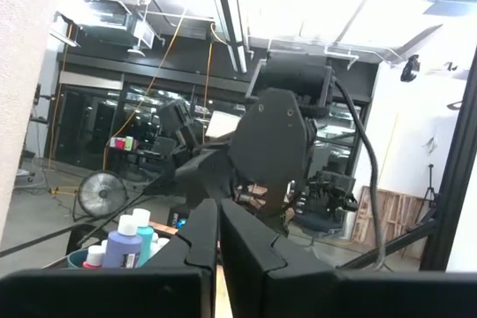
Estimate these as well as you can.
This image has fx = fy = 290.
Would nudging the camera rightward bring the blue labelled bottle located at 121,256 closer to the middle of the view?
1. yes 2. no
2.

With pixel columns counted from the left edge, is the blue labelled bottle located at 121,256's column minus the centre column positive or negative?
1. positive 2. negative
2.

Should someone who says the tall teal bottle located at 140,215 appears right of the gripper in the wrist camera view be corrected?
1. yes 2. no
1.

